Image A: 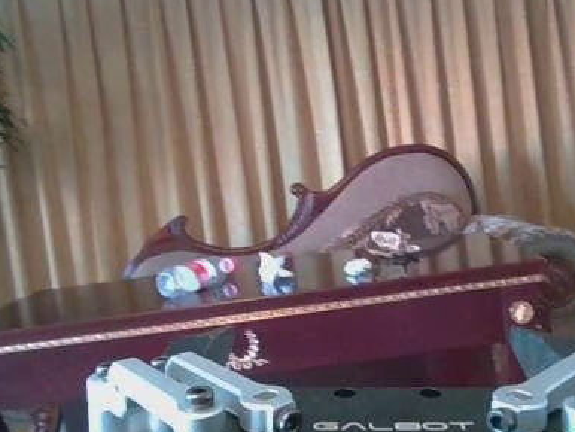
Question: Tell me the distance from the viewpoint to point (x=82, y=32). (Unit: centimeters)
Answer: 325cm

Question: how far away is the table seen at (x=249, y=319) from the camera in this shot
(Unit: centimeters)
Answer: 112cm

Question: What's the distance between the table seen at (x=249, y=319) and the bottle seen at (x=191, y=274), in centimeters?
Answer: 18cm

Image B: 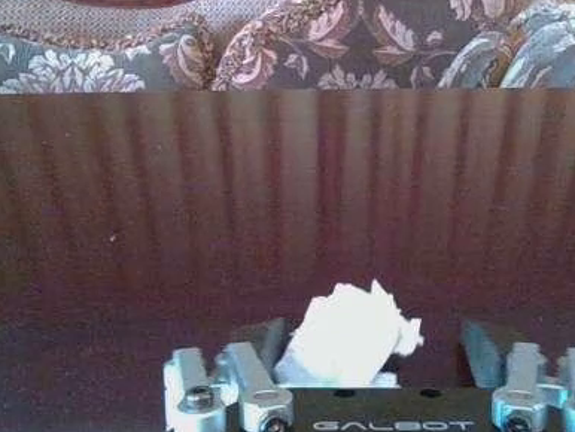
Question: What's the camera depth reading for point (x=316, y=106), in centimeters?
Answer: 47cm

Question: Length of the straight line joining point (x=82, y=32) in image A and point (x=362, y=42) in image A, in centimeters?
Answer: 152cm

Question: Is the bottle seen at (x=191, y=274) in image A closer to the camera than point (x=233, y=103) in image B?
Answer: no

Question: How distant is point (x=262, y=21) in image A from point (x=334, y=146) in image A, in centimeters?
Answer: 79cm

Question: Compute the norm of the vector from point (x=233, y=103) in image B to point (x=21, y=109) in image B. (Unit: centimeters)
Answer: 16cm

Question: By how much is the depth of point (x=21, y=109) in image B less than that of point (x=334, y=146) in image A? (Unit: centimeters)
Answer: 270cm

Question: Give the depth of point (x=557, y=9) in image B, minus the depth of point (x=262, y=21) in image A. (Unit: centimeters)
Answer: -193cm

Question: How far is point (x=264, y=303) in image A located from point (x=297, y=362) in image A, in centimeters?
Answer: 13cm

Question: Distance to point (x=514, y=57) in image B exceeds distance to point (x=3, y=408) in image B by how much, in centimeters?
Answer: 83cm

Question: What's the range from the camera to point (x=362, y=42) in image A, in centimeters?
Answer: 319cm

